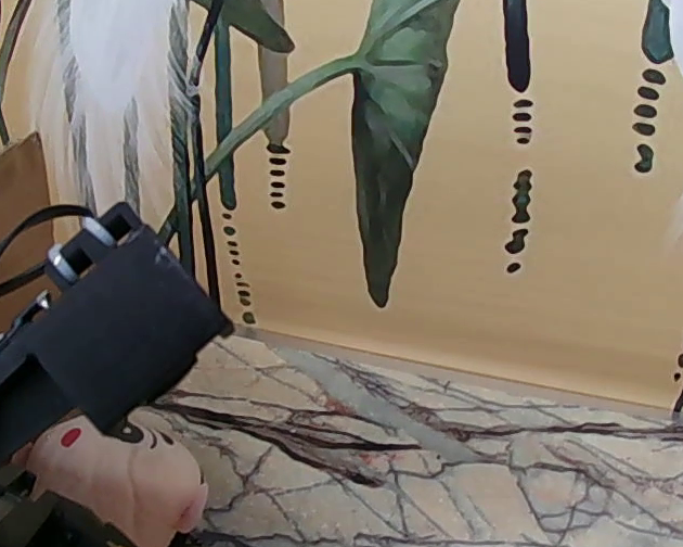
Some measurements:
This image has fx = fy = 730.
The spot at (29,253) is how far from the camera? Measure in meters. 0.38
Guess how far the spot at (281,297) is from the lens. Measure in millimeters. 625
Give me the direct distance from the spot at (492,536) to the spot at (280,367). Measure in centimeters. 23
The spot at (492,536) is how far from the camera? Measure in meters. 0.42
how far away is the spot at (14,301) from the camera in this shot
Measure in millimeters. 365
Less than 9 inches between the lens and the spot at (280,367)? Nope
